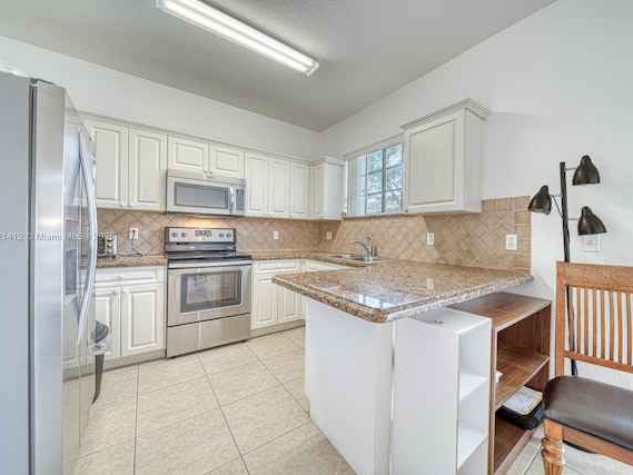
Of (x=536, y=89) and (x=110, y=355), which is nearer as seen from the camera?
(x=536, y=89)

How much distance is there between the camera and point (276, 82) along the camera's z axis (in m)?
2.69

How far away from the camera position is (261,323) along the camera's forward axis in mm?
2943

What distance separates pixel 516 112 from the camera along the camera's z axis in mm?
1809

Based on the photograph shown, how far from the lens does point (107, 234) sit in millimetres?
2610

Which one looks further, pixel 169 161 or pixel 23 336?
pixel 169 161

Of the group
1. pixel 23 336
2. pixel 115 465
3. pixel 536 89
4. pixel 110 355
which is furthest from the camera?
pixel 110 355

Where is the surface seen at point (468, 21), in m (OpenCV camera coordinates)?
(1.13, -1.59, 1.82)

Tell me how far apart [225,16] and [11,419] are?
237 cm

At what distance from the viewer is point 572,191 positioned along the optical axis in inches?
60.5

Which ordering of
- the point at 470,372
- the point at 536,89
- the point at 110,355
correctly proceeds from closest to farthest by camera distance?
the point at 470,372 → the point at 536,89 → the point at 110,355

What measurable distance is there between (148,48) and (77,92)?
87 centimetres

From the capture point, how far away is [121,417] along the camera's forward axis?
1680 millimetres

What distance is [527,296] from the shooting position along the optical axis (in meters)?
1.70

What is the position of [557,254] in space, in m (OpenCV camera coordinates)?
(1.60, 0.11, 1.60)

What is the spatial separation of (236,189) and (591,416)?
10.2 ft

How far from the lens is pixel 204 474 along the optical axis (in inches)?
50.1

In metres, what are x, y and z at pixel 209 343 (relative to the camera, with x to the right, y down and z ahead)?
(-1.06, 1.06, 2.60)

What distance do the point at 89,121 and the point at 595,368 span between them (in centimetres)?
421

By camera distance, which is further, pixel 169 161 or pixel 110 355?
pixel 169 161

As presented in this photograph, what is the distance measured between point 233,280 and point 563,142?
296 centimetres

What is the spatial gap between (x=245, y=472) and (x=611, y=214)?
2447 mm

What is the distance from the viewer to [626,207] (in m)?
1.34
